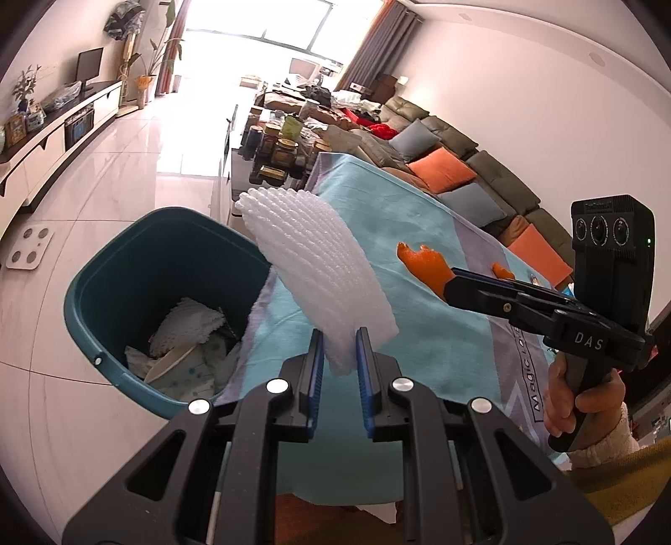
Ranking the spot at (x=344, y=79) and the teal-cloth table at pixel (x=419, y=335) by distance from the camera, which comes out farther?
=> Depth comparison of the spot at (x=344, y=79) and the teal-cloth table at pixel (x=419, y=335): the farther is the spot at (x=344, y=79).
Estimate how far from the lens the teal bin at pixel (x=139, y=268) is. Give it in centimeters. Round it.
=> The distance between the lens and the teal bin at pixel (x=139, y=268) is 21 centimeters.
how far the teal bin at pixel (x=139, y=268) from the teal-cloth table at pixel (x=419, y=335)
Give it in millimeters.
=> The segment joining the teal bin at pixel (x=139, y=268) and the teal-cloth table at pixel (x=419, y=335) has a length of 277 millimeters.
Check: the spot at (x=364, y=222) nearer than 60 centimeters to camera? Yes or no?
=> yes
